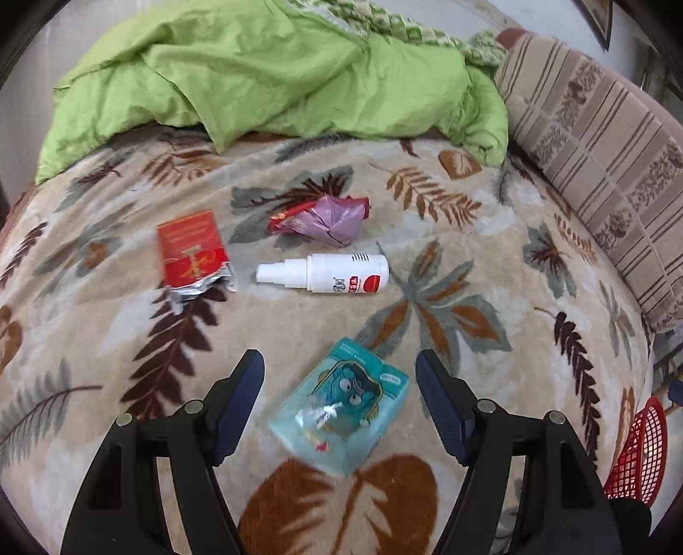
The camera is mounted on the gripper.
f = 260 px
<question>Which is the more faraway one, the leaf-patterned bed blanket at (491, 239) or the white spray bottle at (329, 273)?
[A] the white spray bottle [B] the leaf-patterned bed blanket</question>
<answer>[B]</answer>
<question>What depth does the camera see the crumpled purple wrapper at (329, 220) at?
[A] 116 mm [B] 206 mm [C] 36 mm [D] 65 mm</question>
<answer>[B]</answer>
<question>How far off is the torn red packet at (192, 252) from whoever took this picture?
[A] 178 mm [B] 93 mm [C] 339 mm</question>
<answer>[A]</answer>
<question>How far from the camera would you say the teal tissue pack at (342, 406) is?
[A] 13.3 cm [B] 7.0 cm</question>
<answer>[A]</answer>
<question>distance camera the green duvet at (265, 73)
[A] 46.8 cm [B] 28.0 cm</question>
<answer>[B]</answer>
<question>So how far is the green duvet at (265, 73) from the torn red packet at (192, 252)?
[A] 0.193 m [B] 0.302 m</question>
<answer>[B]</answer>
